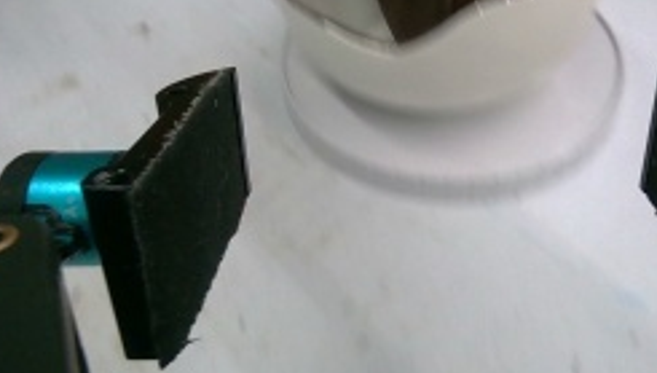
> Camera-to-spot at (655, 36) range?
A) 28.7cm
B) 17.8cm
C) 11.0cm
A
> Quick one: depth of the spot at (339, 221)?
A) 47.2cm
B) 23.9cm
B
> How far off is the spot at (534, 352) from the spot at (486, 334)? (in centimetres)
1.7cm.
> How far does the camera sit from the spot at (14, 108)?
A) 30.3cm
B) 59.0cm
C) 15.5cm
A
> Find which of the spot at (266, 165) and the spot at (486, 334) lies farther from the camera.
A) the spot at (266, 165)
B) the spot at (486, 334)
A
